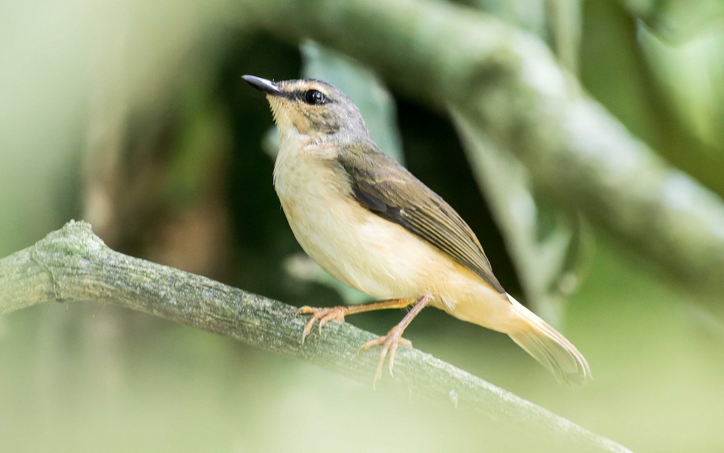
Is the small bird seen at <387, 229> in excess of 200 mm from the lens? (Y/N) Y.
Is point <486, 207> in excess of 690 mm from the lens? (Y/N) N.
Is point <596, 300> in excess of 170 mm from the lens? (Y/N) Y.
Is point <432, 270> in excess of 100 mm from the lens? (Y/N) Y.
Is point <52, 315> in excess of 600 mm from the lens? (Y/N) N.
